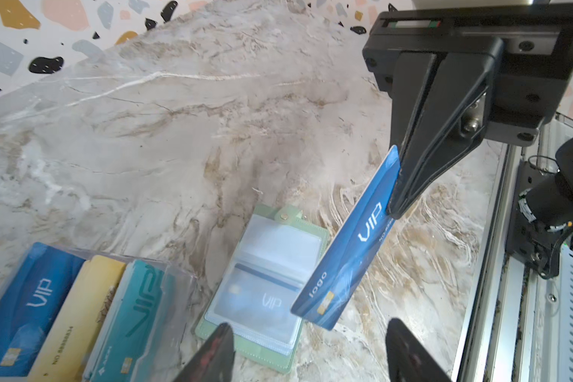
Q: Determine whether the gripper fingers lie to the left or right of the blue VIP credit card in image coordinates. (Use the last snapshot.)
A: right
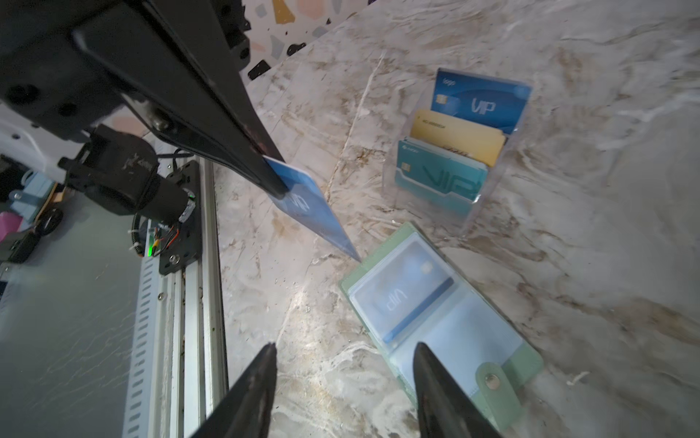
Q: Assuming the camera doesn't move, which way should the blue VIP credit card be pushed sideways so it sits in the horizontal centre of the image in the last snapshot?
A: left
